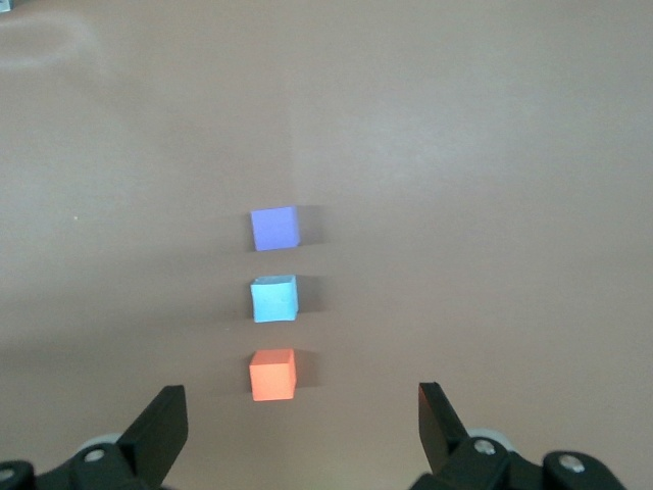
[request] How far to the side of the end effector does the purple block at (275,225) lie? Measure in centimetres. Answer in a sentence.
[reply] Laterally, the purple block at (275,225) lies away from the gripper tips by 6.4 cm left.
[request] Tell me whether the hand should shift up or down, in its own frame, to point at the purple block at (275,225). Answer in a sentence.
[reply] For pointing at the purple block at (275,225), the required vertical shift in the gripper's frame is up.
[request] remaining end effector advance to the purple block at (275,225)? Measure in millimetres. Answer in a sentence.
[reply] Moving straight along its axis, the tool tip reaches the level of the purple block at (275,225) after 431 mm.
